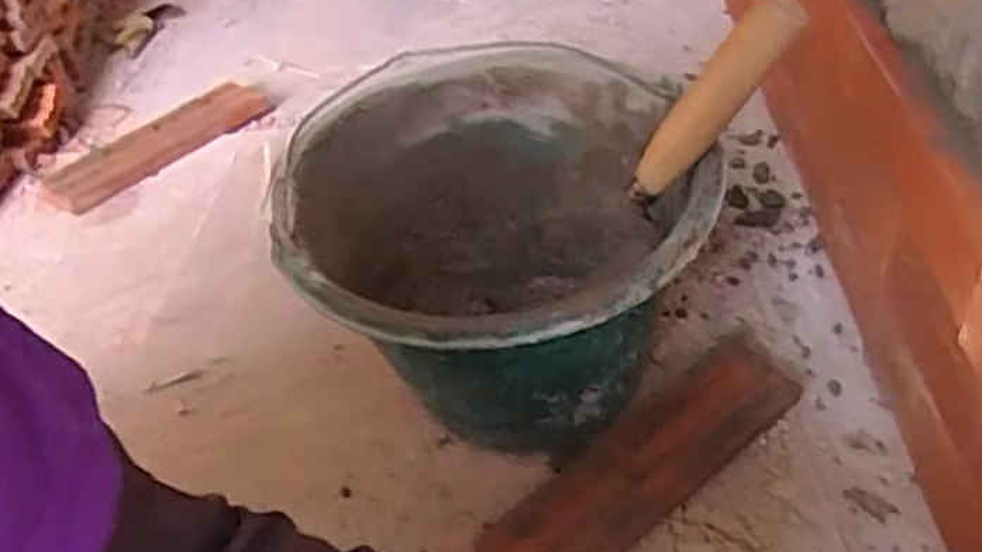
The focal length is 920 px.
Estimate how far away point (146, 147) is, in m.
0.92
